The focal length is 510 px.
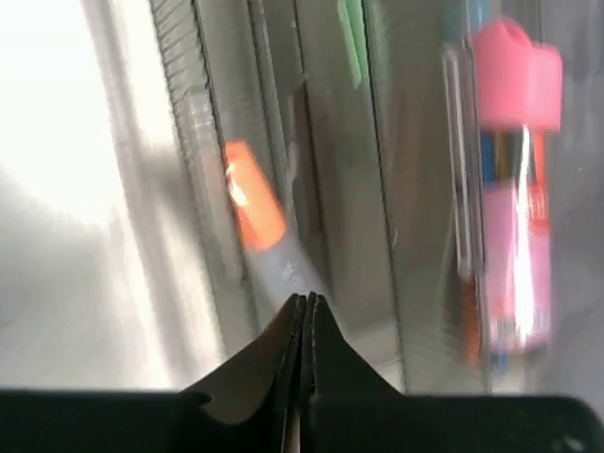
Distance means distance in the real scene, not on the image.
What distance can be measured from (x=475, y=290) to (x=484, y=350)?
25 mm

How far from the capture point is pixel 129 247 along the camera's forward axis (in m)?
0.267

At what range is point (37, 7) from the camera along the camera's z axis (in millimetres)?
240

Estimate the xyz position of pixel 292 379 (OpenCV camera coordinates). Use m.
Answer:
(-0.002, 0.027, 0.088)

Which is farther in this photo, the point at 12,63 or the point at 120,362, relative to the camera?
the point at 120,362

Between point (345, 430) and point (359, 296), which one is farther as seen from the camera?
point (359, 296)

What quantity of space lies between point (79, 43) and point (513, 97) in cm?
19.9

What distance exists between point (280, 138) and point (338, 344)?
0.694ft

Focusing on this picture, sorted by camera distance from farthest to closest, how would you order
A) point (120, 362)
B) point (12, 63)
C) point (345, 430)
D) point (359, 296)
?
1. point (359, 296)
2. point (120, 362)
3. point (12, 63)
4. point (345, 430)

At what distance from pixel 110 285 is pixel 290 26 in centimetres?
17.5

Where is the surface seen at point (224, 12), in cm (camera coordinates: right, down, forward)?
(-4.1, -11.5, 27.9)

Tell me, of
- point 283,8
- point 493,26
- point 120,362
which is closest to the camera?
point 493,26

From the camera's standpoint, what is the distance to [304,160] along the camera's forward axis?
30.8cm

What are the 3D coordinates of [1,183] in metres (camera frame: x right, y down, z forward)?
(-0.138, -0.020, 0.239)

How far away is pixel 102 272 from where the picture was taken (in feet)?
0.858

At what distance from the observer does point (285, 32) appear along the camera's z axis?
294 millimetres

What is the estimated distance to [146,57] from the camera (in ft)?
0.862

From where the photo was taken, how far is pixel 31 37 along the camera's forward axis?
0.785 feet

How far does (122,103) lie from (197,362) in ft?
0.477

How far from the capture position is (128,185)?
264 millimetres

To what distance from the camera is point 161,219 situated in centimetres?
27.3

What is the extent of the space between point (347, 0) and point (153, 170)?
155 mm

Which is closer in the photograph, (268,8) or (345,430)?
(345,430)
